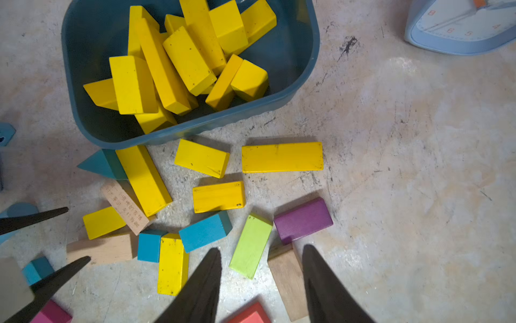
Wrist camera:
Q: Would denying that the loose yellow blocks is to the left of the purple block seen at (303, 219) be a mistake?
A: Yes.
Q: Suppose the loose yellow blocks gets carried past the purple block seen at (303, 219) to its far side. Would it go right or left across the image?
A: Right.
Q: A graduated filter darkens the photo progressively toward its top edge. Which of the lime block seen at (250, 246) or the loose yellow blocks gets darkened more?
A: The loose yellow blocks.
